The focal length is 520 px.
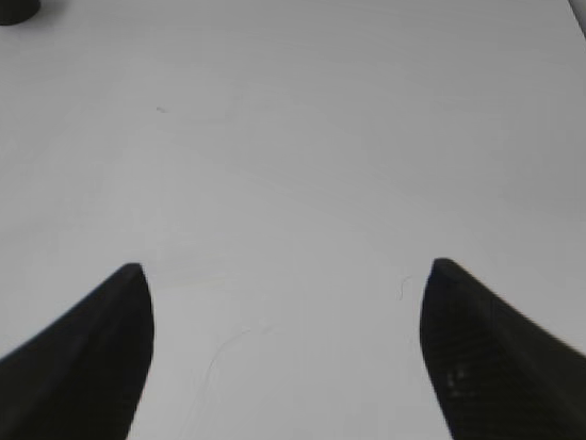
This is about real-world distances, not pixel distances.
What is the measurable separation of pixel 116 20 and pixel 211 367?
382mm

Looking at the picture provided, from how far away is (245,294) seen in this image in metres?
0.360

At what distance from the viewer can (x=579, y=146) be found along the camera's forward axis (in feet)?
1.423

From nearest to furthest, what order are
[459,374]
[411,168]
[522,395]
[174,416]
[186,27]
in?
1. [522,395]
2. [459,374]
3. [174,416]
4. [411,168]
5. [186,27]

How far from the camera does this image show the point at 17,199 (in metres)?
0.406

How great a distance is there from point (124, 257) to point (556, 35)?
45.7cm

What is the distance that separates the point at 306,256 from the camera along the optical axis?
37.7 cm

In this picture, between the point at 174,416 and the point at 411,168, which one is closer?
the point at 174,416

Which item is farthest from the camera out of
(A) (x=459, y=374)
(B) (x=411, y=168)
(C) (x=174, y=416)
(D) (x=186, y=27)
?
(D) (x=186, y=27)

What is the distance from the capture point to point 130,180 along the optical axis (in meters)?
0.416

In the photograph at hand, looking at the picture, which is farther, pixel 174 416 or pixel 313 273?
pixel 313 273

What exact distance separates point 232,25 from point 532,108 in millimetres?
299

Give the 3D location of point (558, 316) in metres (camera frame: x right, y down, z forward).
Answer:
(0.175, 0.064, 0.350)

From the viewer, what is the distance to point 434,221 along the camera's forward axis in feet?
1.290

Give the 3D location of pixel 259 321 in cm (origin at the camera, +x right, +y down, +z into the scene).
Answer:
(-2.2, 6.7, 34.9)

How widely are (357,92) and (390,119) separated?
0.145 ft

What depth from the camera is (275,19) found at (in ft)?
1.749

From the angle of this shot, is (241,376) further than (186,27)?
No

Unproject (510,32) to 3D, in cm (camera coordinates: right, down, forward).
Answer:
(21.8, -18.8, 51.8)

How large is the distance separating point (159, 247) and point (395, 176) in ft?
0.627

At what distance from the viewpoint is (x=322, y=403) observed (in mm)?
320

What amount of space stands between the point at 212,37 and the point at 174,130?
12.9 cm

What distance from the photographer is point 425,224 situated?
15.41 inches
